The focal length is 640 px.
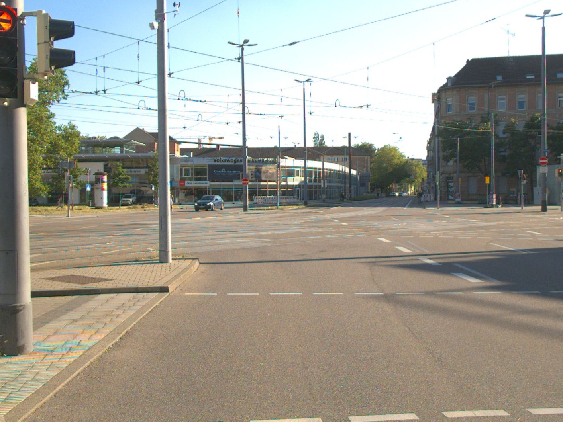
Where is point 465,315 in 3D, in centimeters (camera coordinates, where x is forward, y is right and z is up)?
(862, 245, -133)

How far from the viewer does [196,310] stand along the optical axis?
28.7 ft

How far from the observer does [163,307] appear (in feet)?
29.3

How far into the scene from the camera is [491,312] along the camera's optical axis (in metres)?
8.92

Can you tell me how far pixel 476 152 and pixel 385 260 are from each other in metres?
67.9

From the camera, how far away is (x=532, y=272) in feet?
44.8

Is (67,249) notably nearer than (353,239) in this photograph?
Yes

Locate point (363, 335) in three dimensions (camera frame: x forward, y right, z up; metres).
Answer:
(7.29, 0.93, -1.33)

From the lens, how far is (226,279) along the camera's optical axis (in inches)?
477

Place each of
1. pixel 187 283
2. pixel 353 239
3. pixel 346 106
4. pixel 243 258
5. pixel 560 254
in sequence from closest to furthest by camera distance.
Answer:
pixel 187 283 → pixel 243 258 → pixel 560 254 → pixel 353 239 → pixel 346 106

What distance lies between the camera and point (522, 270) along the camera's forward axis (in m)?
14.0

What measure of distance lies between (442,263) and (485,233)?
400 inches

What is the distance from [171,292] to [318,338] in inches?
148

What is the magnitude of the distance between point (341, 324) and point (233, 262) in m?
7.23

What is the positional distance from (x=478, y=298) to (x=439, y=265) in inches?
185

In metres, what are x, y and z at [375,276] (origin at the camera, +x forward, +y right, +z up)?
(12.82, 1.86, -1.25)

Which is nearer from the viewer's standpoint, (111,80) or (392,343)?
(392,343)

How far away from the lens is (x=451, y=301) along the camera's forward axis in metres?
9.82

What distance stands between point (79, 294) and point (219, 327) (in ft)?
11.0

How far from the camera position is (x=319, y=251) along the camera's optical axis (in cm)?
1789

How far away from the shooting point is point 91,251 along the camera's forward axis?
17.7 meters

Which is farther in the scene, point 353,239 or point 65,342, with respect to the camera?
point 353,239

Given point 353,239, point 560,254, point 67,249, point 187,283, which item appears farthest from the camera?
point 353,239
